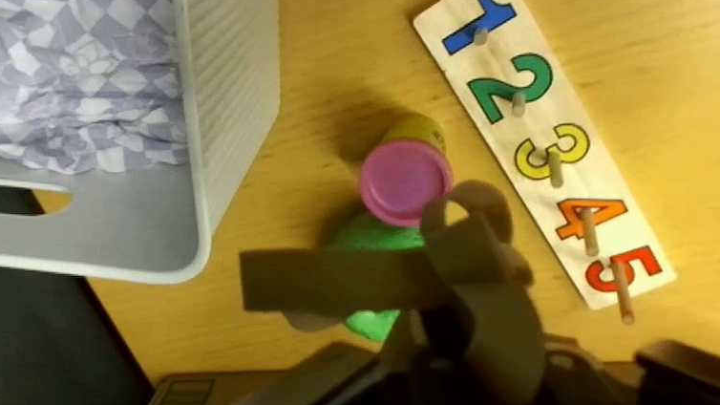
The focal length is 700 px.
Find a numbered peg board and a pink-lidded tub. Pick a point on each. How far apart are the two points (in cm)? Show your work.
Numbered peg board: at (545, 139), depth ≈ 40.0 cm
Pink-lidded tub: at (407, 183), depth ≈ 38.2 cm
Gap in the image plane ≈ 8.5 cm
Depth gap = 40.0 - 38.2 = 1.8 cm
Distance = sqrt(gap in the image plane^2 + depth gap^2) = sqrt(8.5^2 + 1.8^2) = 8.7 cm
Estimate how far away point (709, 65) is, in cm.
37.2
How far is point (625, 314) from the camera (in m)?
0.396
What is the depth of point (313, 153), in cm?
44.1
